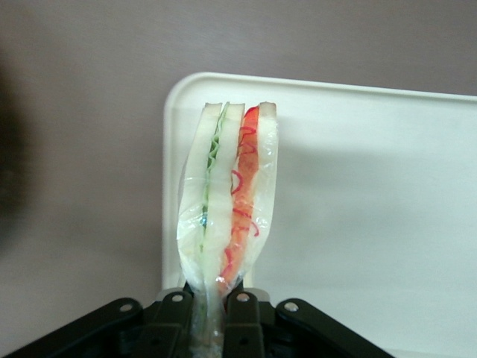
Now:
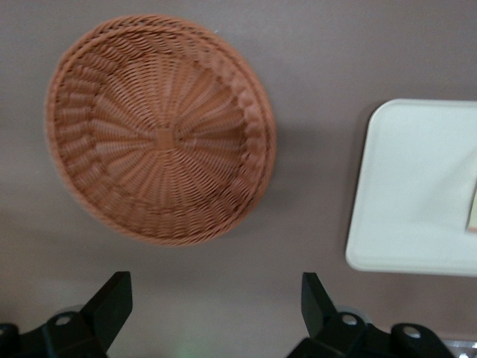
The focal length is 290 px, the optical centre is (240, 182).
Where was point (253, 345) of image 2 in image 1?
out of view
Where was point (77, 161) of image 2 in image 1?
out of view
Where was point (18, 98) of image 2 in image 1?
out of view
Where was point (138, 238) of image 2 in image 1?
out of view
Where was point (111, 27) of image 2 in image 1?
out of view
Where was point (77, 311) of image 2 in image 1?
on the gripper
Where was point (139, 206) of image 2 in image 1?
out of view
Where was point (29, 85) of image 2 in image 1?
out of view
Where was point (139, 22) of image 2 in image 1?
out of view
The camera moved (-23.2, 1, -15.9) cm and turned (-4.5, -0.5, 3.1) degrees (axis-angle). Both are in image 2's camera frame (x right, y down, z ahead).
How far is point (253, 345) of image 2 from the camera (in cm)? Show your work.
In image 1: out of view, so can't triangulate
Depth ≈ 55.2 cm
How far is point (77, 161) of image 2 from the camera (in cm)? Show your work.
In image 1: out of view, so can't triangulate
Depth ≈ 39.6 cm
